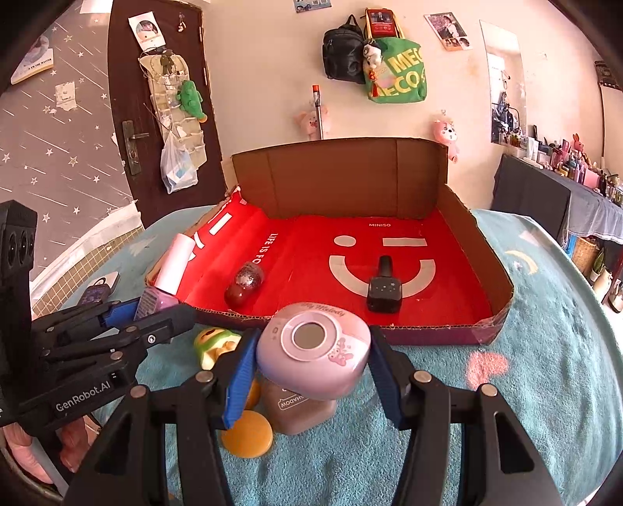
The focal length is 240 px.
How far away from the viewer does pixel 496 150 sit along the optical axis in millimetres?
1009

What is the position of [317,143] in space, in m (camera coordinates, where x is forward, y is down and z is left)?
(0.334, -0.198, -0.009)

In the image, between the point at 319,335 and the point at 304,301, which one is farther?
the point at 304,301

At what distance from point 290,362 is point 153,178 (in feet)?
3.875

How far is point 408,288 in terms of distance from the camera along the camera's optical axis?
24.9 centimetres

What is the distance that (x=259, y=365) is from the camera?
0.101 meters

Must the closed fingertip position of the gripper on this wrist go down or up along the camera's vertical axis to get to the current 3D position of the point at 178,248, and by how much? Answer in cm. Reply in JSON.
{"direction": "up", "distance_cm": 5.2}

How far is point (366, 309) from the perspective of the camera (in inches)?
9.18

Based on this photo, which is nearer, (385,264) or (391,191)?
(385,264)

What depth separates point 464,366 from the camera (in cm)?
16.3

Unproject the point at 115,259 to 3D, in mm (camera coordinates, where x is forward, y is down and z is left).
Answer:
(432, -28, 478)

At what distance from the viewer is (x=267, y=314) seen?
242 mm

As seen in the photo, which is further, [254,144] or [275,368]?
[254,144]

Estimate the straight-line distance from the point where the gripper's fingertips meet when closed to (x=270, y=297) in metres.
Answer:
0.142

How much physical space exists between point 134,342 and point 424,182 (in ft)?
1.318

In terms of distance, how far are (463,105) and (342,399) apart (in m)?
1.545

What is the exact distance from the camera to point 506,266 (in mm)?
255

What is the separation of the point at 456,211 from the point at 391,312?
0.162 metres

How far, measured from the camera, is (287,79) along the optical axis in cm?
104.5

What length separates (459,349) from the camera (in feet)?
0.586

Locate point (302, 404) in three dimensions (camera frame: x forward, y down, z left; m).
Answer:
(0.148, 0.094, 0.007)

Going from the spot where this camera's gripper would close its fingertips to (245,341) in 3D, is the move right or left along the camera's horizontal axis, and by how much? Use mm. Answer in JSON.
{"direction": "left", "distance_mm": 31}

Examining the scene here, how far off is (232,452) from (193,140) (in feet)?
4.602

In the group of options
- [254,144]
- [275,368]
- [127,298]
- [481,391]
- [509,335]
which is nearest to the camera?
[481,391]

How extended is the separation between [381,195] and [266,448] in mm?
370

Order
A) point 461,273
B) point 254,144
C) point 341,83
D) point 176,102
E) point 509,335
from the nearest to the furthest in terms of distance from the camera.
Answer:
point 509,335, point 461,273, point 176,102, point 341,83, point 254,144

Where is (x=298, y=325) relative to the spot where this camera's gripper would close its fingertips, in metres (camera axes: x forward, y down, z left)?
(-0.025, -0.012, 0.007)
